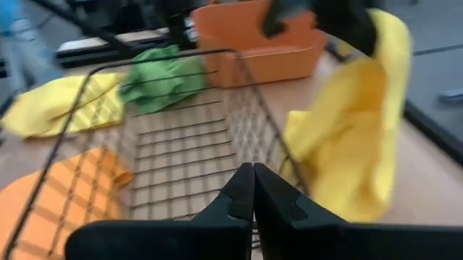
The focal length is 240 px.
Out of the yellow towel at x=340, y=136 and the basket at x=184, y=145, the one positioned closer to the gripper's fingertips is the yellow towel.
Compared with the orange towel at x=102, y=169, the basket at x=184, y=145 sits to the right in the photo.
